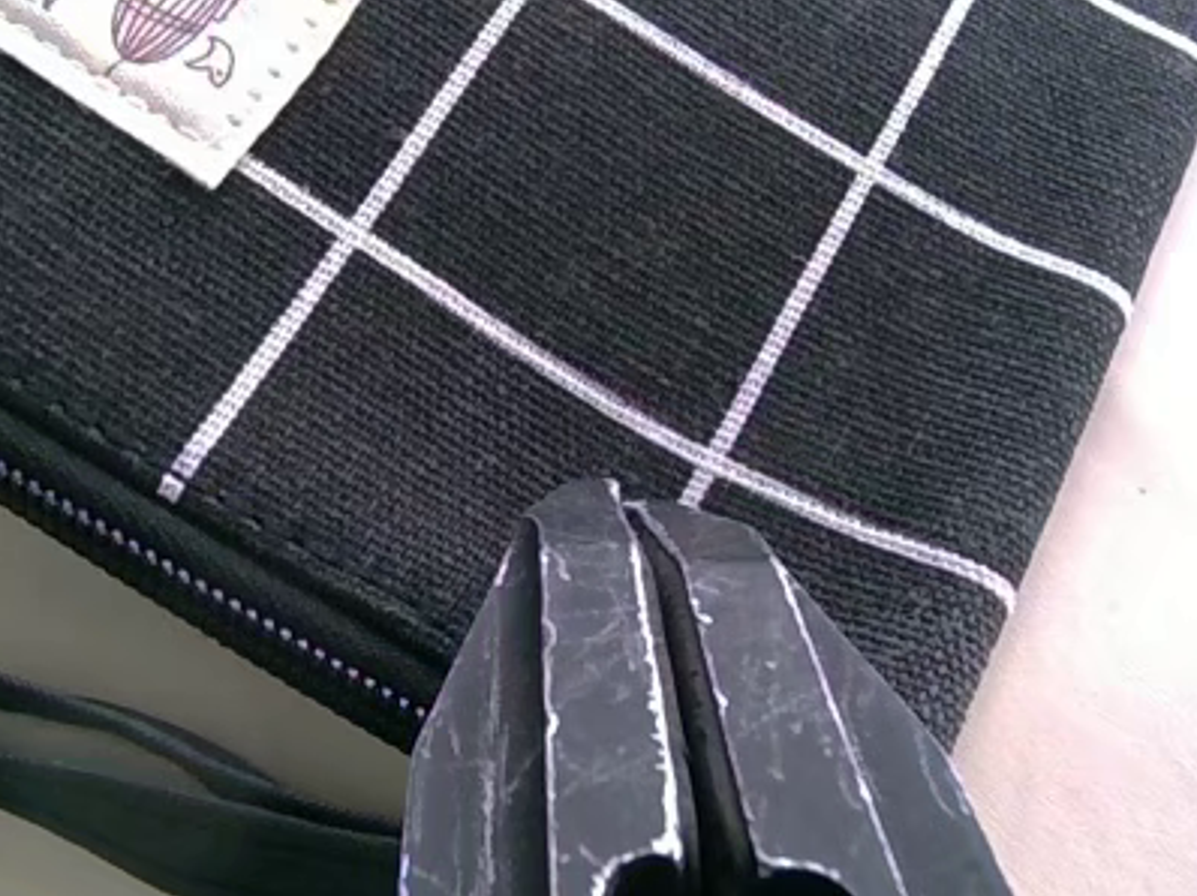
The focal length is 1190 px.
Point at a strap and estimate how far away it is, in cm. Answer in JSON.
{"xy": [215, 834], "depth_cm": 11.1}
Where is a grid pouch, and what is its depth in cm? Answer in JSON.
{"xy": [729, 163], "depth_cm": 12.8}
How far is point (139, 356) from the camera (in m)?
0.106
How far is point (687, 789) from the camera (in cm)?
6.1
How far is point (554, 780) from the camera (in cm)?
6.1
